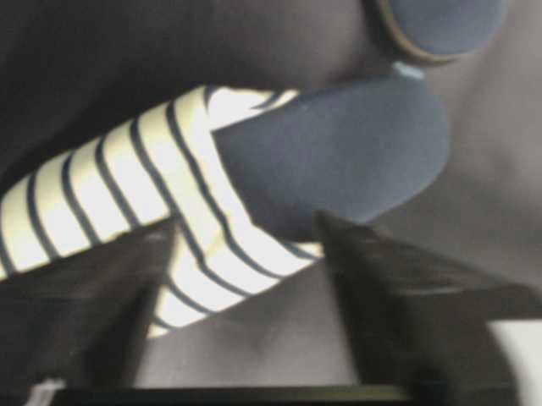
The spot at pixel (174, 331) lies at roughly 29.7 cm from the camera.
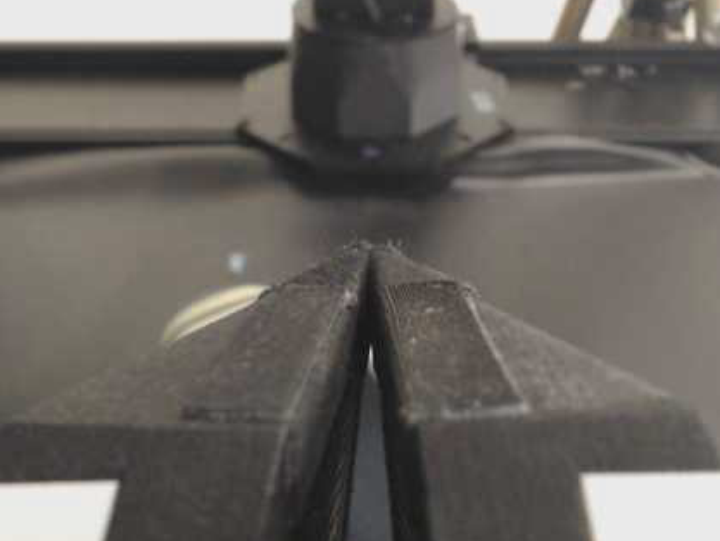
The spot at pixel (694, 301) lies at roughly 57.9 cm from the camera.
